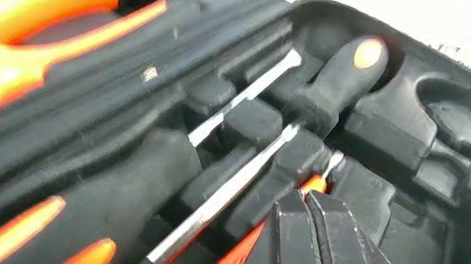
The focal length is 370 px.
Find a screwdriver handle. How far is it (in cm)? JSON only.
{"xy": [358, 64], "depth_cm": 17.2}
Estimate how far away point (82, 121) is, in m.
0.105
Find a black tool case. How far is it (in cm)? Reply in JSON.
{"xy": [435, 227], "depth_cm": 14.8}
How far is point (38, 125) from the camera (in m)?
0.100
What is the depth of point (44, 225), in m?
0.083
